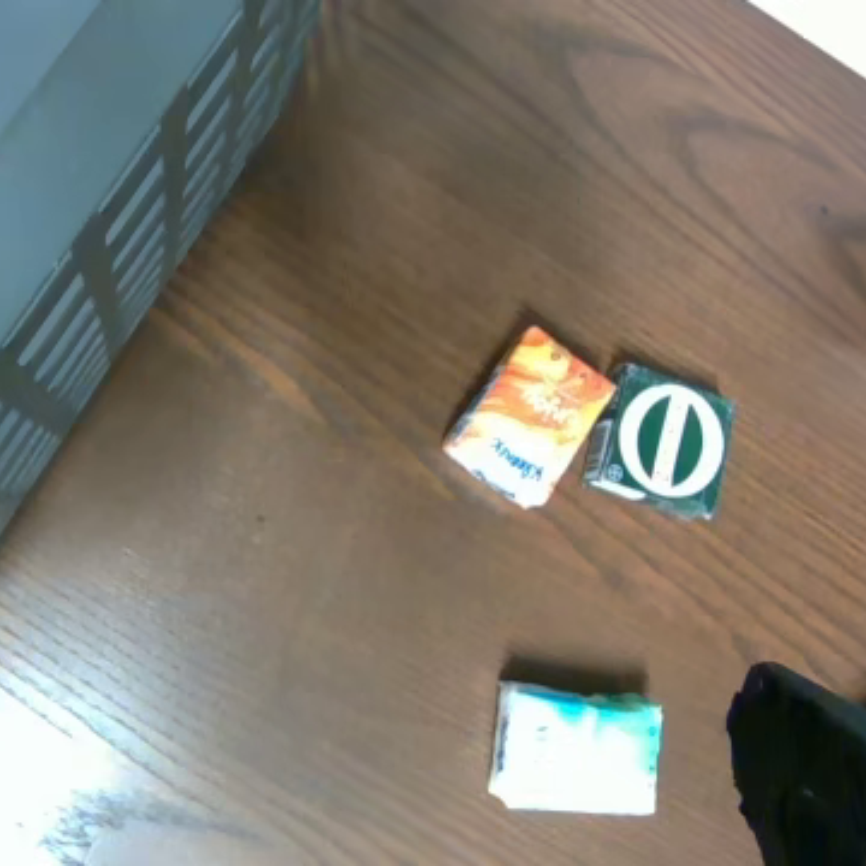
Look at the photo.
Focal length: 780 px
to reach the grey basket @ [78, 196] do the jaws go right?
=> no
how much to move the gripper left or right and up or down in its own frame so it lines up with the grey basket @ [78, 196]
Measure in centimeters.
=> 6.1 cm to the left, 4.3 cm up
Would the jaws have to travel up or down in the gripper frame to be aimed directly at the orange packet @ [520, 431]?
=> down
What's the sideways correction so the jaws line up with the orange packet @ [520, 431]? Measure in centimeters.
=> 8.2 cm to the right
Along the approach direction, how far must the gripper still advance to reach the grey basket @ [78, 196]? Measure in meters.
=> 0.113 m
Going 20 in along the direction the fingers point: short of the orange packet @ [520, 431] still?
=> no
